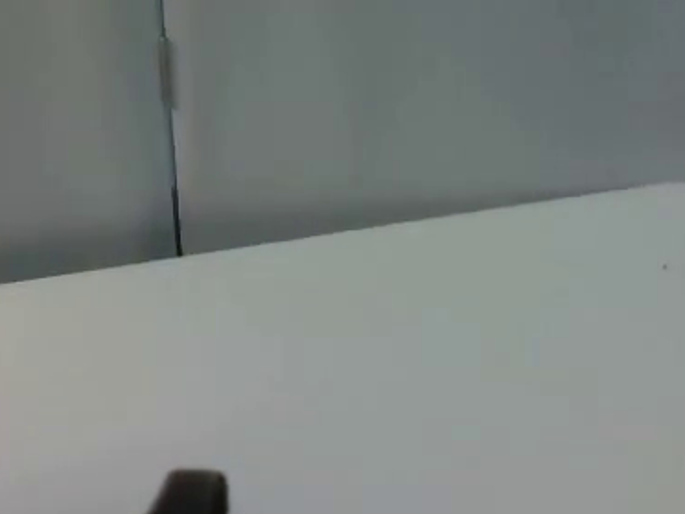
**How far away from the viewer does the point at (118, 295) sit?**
About 66.3 cm.

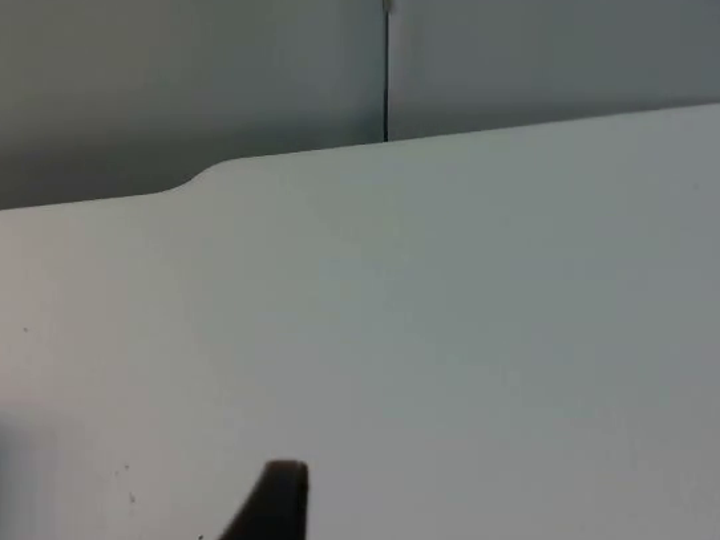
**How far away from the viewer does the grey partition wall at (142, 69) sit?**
About 59.9 cm.

